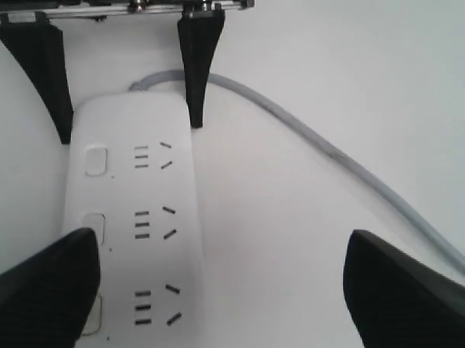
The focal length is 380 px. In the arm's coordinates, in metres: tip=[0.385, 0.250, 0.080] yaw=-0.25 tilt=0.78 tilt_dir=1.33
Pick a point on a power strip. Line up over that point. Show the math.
Power strip: pixel (130, 183)
Spot straight below the gripper: (217, 303)
Offset right in the image: about -0.049 m
Offset up in the image: about 0.061 m
Image right, in the arm's axes = (cos(yaw), sin(yaw)) = (cos(-0.25), sin(-0.25)) = (0.969, -0.247)
Image up, in the arm's axes = (-sin(yaw), cos(yaw)) = (0.247, 0.969)
Move = offset right * image right + offset up * image up = -0.049 * (0.969, -0.247) + 0.061 * (0.247, 0.969) = (-0.032, 0.071) m
Target = tip + move = (0.385, 0.250) + (-0.032, 0.071) = (0.353, 0.321) m
Length of the move = sqrt((-0.032)^2 + 0.071^2) = 0.078 m
Already lined up (within 0.02 m)? 0.078 >= 0.02, so no
